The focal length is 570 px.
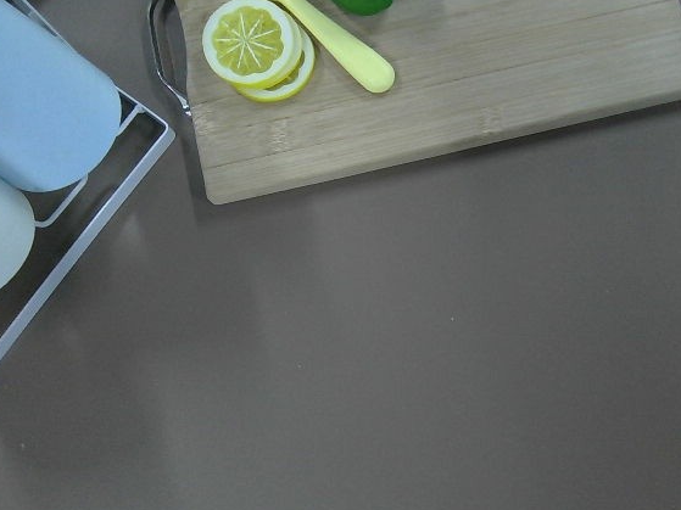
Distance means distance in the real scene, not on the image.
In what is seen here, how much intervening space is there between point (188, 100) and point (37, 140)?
0.407ft

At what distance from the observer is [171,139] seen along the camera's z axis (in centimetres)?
38.4

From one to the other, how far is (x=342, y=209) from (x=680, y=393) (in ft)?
0.784

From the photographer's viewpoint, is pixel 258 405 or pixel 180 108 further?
pixel 180 108

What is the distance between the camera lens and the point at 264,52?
357 mm

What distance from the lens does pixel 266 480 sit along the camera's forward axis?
1.135 feet

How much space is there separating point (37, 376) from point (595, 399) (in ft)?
1.147

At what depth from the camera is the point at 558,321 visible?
35.3cm

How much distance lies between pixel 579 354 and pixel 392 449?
0.130 metres

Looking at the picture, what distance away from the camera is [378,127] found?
36.3 cm

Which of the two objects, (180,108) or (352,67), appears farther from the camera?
(180,108)

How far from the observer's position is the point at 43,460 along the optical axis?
0.355 metres

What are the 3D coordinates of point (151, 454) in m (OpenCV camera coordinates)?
(-0.116, 0.123, 0.352)

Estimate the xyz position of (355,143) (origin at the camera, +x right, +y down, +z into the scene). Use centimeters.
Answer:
(0.9, -7.2, 36.2)

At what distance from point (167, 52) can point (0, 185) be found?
0.165 meters

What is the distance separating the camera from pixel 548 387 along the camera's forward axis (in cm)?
34.7

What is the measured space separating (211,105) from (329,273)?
0.133 m

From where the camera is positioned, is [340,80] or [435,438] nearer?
[435,438]

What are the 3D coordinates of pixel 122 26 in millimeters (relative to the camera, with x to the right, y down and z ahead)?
(-153, -161, 401)

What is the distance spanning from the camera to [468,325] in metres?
0.355

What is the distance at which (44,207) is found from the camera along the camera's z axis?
37.4cm
